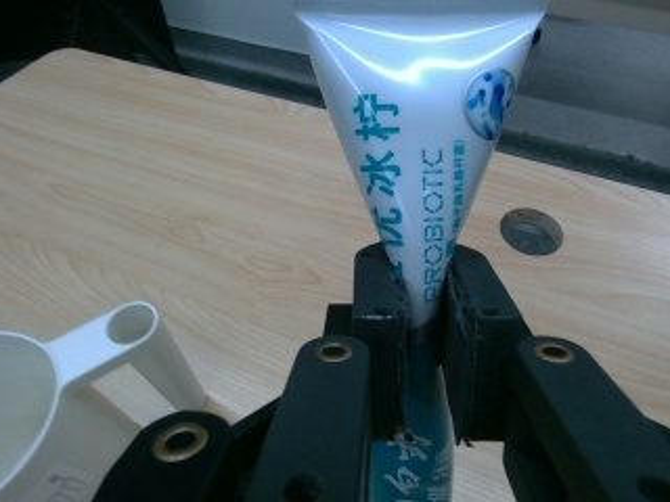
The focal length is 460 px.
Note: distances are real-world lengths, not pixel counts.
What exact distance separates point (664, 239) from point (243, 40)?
153.0 centimetres

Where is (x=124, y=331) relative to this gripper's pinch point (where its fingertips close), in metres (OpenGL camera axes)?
(-0.111, -0.029, -0.098)

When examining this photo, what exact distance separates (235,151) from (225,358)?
20.1 centimetres

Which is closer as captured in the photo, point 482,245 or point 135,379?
point 135,379

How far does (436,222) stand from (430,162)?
0.012m

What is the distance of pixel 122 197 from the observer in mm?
391

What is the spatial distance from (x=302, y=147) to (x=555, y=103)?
1.231 m

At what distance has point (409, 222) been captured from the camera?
82 mm

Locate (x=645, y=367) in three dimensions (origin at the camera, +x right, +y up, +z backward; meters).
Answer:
(0.197, -0.074, -0.270)

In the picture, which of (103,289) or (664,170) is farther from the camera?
(664,170)

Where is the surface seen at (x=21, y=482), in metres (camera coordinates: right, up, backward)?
(-0.111, -0.082, -0.172)

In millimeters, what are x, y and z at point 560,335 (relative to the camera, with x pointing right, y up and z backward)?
(148, -56, -287)

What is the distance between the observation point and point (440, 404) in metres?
0.097

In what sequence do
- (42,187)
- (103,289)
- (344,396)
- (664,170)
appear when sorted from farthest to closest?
(664,170), (42,187), (103,289), (344,396)

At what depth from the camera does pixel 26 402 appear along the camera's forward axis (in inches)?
8.47

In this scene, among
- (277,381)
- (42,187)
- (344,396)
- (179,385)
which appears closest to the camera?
(344,396)

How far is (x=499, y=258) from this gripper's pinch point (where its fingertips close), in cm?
24.1

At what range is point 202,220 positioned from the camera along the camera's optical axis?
1.212 ft

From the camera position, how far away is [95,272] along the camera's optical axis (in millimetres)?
344

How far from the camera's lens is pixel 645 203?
0.348 meters

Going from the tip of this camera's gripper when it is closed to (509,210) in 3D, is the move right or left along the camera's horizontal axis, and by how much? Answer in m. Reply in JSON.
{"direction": "right", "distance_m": 0.122}

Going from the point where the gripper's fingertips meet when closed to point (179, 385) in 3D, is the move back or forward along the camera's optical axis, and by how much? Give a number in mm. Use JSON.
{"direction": "forward", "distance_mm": 132}

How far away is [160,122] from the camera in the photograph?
1.479 feet

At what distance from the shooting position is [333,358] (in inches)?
2.77

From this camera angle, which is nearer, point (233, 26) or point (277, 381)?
point (277, 381)

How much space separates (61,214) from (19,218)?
0.106 feet

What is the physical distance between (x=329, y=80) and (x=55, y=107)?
50.0cm
